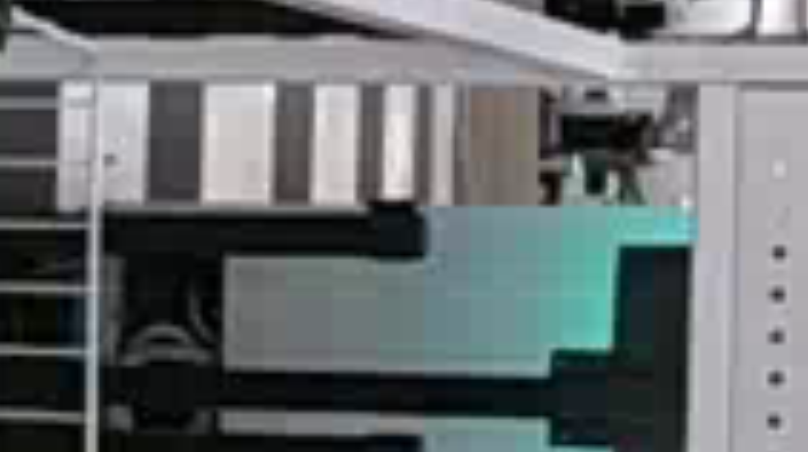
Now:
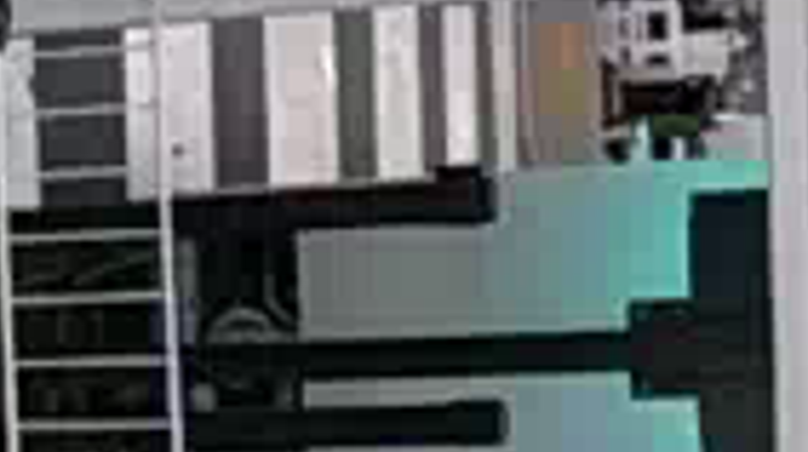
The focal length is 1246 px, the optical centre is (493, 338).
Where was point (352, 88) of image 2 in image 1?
[291, 99]
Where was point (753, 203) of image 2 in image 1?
[680, 264]
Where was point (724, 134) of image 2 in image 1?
[658, 173]
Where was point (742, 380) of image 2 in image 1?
[658, 434]
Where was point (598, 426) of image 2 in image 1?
out of view
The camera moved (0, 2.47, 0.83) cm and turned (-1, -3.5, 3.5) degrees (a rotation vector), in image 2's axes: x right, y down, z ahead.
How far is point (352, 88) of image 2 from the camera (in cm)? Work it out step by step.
Same point in image 1: (291, 99)
Lens distortion: small
With the camera's turn undone = (291, 99) rotated by (1, 3.5, -3.5) degrees = (353, 89)
Disparity in x = 353 - 352 = 1 px, too small to triangulate
Depth: about 323.1 cm
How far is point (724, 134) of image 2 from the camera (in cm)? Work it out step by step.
Same point in image 1: (658, 173)
Lens distortion: small
With the camera's turn undone = (658, 173) rotated by (1, 3.5, -3.5) degrees = (725, 137)
Disparity in y = 137 - 134 = 3 px, too small to triangulate
Depth: about 729.3 cm
